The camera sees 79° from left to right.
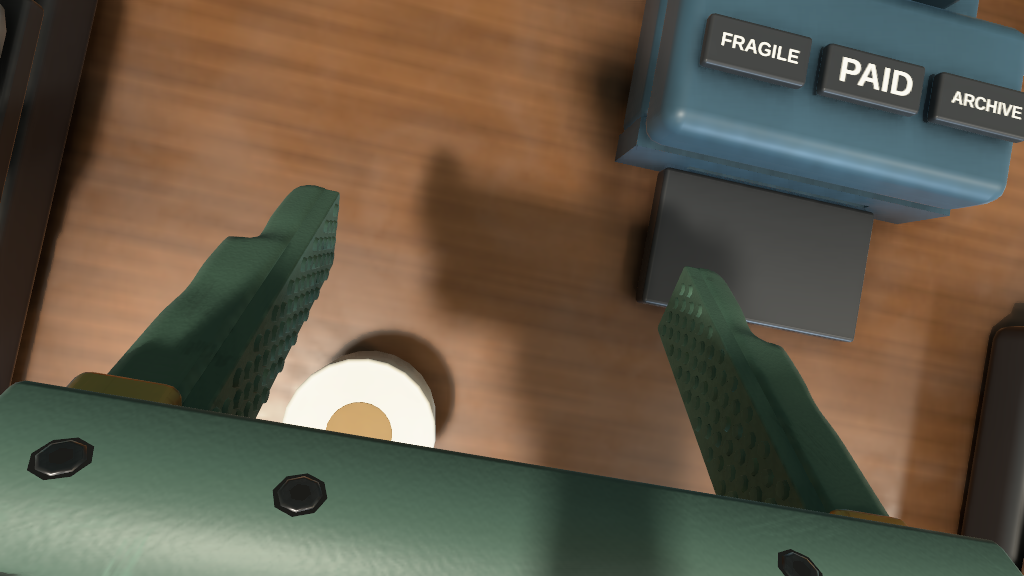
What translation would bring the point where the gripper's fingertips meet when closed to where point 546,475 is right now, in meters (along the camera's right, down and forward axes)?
(0.004, 0.026, -0.086)

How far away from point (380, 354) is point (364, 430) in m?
0.035

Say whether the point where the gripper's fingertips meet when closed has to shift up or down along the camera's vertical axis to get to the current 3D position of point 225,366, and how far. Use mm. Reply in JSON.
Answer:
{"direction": "down", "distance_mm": 17}

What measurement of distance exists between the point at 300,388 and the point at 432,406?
0.163ft

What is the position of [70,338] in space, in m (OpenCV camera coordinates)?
(-0.176, 0.020, 0.247)

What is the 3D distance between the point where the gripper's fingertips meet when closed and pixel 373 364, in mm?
96

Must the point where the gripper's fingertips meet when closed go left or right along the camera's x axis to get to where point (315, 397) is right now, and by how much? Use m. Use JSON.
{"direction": "left", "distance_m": 0.071}

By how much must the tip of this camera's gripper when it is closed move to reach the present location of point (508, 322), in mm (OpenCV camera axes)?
(-1, 21, 116)

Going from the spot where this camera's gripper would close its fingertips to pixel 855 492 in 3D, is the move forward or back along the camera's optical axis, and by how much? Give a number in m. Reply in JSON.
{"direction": "back", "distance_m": 0.058}

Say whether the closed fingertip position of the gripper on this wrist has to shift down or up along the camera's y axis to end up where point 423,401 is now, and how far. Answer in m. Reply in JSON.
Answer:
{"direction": "down", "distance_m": 0.048}

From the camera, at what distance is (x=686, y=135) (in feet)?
0.737

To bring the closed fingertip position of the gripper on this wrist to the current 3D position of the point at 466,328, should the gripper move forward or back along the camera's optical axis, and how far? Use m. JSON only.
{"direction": "forward", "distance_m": 0.114}

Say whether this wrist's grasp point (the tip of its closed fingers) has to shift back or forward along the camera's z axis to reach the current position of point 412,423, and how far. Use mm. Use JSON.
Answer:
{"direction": "forward", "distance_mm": 76}

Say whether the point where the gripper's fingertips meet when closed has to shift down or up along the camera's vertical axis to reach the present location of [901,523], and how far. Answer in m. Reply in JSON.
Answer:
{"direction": "down", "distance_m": 0.040}

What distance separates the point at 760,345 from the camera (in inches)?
4.94

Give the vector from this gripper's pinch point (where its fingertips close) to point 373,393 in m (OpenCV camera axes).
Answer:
(-0.050, 0.045, 0.075)

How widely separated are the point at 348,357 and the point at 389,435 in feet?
0.110

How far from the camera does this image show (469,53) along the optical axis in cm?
26.9

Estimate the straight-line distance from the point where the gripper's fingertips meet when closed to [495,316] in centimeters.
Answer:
11.7

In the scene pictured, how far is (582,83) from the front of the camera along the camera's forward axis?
27.5 centimetres
